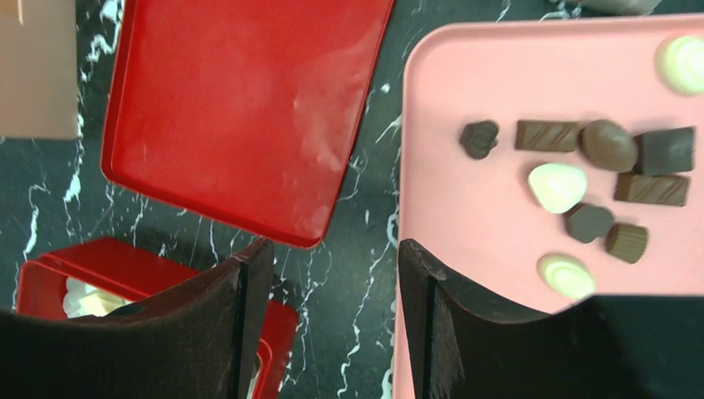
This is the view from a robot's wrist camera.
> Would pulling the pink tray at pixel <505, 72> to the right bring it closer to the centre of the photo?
No
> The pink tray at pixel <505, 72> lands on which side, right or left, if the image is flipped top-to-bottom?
Right
